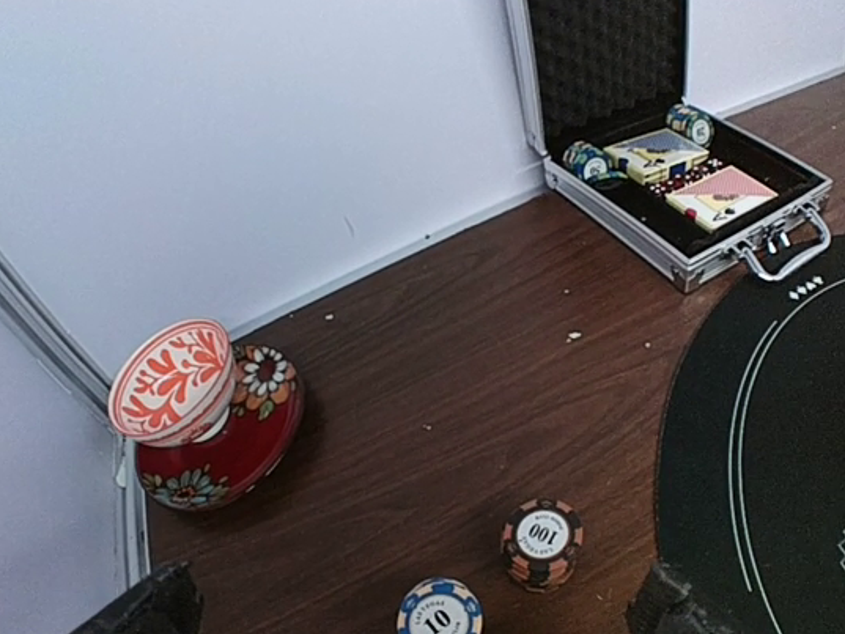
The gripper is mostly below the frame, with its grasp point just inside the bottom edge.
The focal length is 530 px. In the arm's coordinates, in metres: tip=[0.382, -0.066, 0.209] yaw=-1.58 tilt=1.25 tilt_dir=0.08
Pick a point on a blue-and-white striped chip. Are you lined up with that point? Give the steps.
Blue-and-white striped chip: at (438, 623)
Going straight down, the gripper lands: below the image
Error right in the image ≈ -0.029 m
Error up in the image ≈ 0.035 m
Image right, in the arm's axes = (cos(yaw), sin(yaw)) = (cos(-1.58), sin(-1.58)) = (-0.009, -1.000)
Image up, in the arm's axes = (-sin(yaw), cos(yaw)) = (1.000, -0.009)
Move = error right × image right + error up × image up = -0.029 × (-0.009, -1.000) + 0.035 × (1.000, -0.009) = (0.035, 0.029) m
New position = tip + move = (0.382, -0.066) + (0.035, 0.029) = (0.417, -0.037) m
Length of the move = √(0.035² + 0.029²) = 0.045 m
Lined up (within 0.02 m)? 0.045 ≥ 0.02, so no
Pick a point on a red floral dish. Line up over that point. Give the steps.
Red floral dish: at (203, 474)
Going straight down, the gripper lands: below the image
Error right in the image ≈ -0.220 m
Error up in the image ≈ 0.164 m
Image right, in the arm's axes = (cos(yaw), sin(yaw)) = (cos(-1.58), sin(-1.58)) = (-0.009, -1.000)
Image up, in the arm's axes = (-sin(yaw), cos(yaw)) = (1.000, -0.009)
Move = error right × image right + error up × image up = -0.220 × (-0.009, -1.000) + 0.164 × (1.000, -0.009) = (0.166, 0.219) m
New position = tip + move = (0.382, -0.066) + (0.166, 0.219) = (0.548, 0.153) m
Length of the move = √(0.166² + 0.219²) = 0.275 m
Lined up before moving (within 0.02 m)? 0.275 ≥ 0.02, so no
